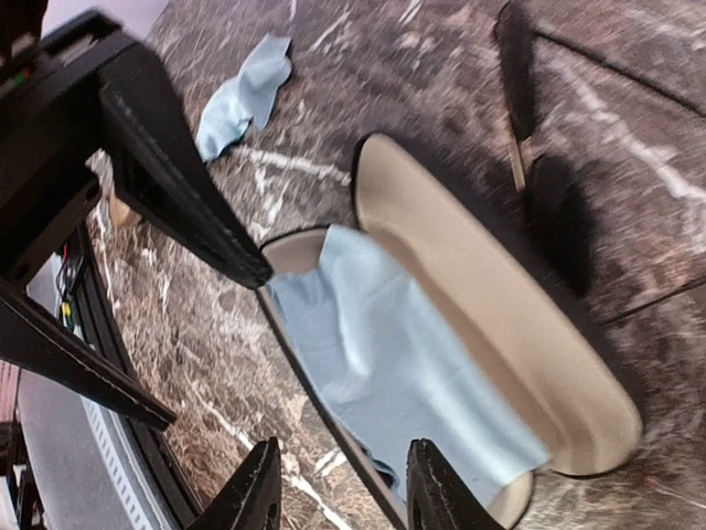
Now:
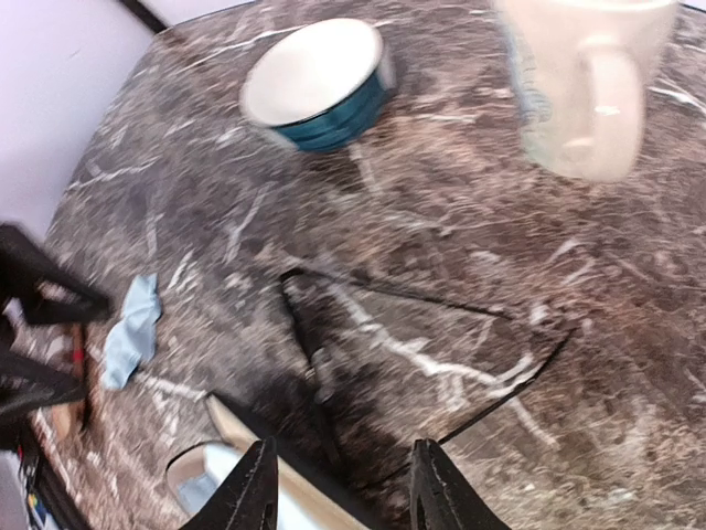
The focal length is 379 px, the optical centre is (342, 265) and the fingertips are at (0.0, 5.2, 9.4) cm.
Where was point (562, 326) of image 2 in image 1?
out of view
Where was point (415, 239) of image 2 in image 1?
[665, 39]
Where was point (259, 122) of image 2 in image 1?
out of view
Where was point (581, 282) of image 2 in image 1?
out of view
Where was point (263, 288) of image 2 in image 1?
[452, 50]
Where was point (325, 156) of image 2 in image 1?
out of view
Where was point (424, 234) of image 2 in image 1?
[675, 38]
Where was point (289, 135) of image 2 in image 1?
out of view
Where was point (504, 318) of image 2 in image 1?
out of view
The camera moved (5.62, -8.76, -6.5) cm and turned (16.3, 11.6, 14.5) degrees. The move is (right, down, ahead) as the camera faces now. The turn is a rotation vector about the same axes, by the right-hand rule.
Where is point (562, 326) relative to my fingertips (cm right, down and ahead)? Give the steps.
Same point in image 1: out of view, so can't triangulate
Estimated depth ≈ 18.8 cm
Right of the camera ≈ 12.4 cm
Down from the camera ≈ 3.4 cm
From the fingertips = (right, down, depth) − fingertips = (12.4, 3.4, 18.8) − (0.0, 5.2, 9.4) = (12.4, -1.8, 9.4) cm
Between the fingers? no
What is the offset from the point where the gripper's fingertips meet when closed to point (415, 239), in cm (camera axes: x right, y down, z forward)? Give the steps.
Same point in image 1: (665, 39)
Lens distortion: too large to triangulate
Estimated depth ≈ 24.3 cm
Right of the camera = (x − centre x) × depth ÷ focal length = (415 − 342) × 24.3 ÷ 379 = 4.7 cm
Down from the camera = (y − centre y) × depth ÷ focal length = (239 − 265) × 24.3 ÷ 379 = -1.7 cm
From the fingertips = (right, down, depth) − fingertips = (4.7, -1.7, 24.3) − (0.0, 5.2, 9.4) = (4.7, -6.9, 14.9) cm
Between the fingers? no
